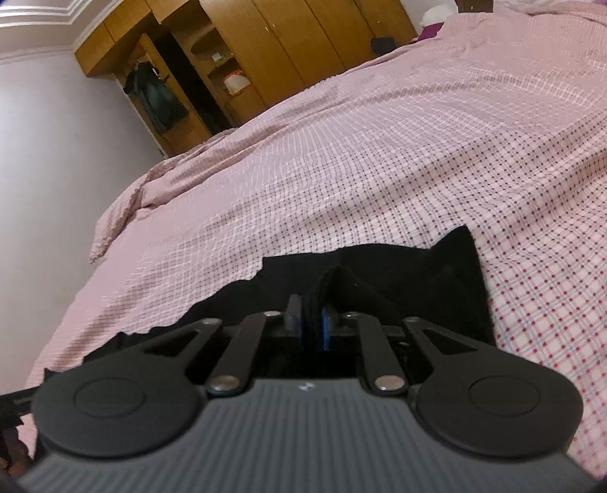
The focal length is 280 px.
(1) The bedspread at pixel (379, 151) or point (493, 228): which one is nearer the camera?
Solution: Point (493, 228).
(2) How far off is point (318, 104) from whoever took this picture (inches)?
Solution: Approximately 29.5 in.
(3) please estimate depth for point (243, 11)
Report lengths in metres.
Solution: Approximately 1.875 m.
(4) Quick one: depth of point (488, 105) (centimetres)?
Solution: Approximately 26.8 cm.
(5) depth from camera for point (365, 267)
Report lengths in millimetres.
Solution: Approximately 182 mm.
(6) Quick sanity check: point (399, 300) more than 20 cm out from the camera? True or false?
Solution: False.
